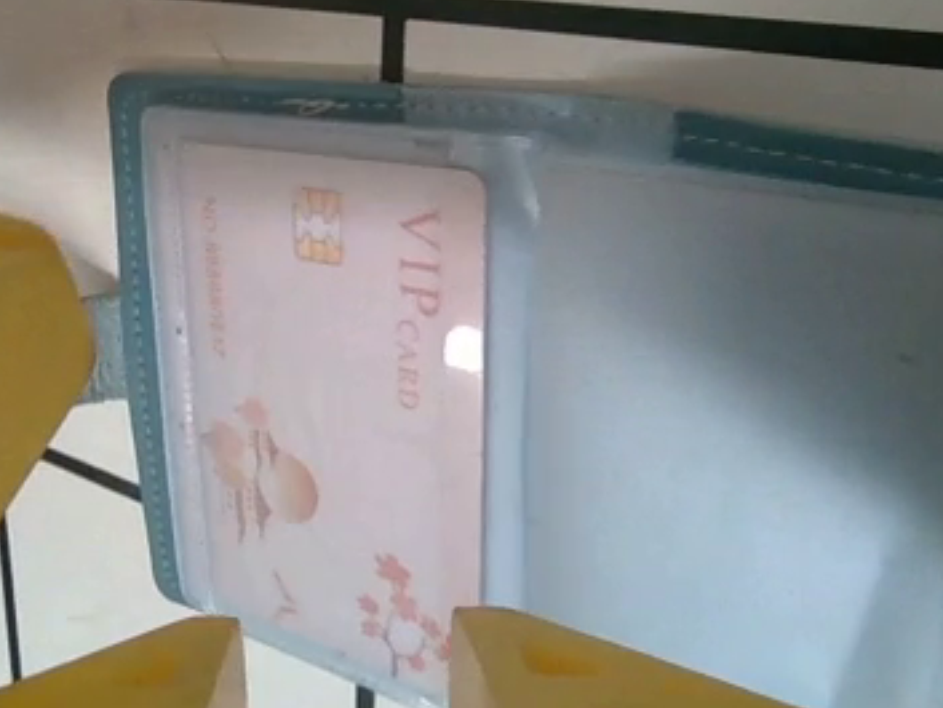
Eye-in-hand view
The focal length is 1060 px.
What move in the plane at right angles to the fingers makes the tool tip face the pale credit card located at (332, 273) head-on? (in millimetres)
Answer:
Left 1 mm; up 1 mm.
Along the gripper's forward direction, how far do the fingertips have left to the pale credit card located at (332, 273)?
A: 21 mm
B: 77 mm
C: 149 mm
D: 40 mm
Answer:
B
